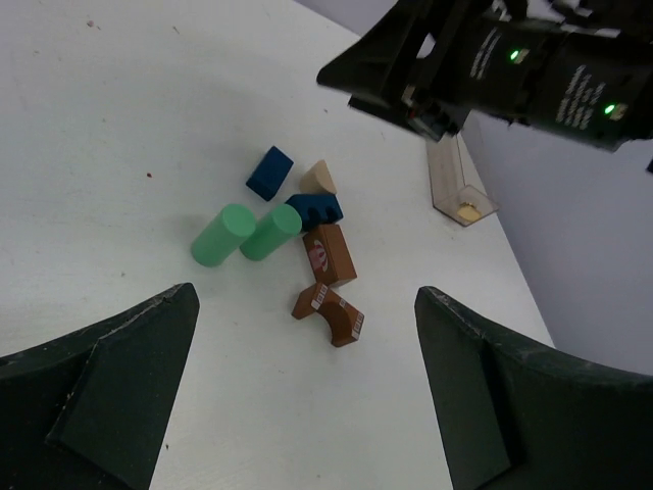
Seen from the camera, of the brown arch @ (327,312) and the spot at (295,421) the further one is the brown arch @ (327,312).
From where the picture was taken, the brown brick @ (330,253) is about 0.391 m away.
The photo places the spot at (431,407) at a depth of 0.432 m.
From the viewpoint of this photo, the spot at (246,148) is 0.423 m away.
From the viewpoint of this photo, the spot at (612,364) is 0.669 m away.
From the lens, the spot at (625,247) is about 0.659 m away.
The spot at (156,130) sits 0.363 m from the camera.
